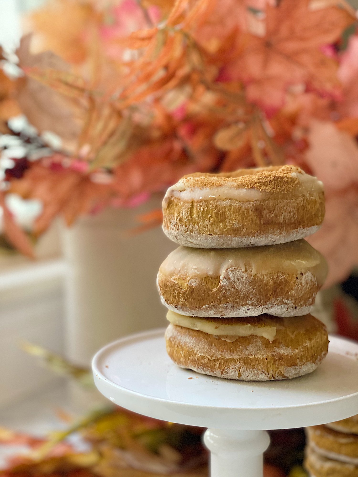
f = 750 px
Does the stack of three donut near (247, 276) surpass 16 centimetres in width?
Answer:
Nope
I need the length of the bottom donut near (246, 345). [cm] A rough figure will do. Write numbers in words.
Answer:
Eight centimetres
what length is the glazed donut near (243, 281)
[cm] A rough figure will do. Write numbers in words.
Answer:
Eight centimetres
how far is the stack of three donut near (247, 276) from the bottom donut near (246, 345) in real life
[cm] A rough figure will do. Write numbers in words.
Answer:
Four centimetres
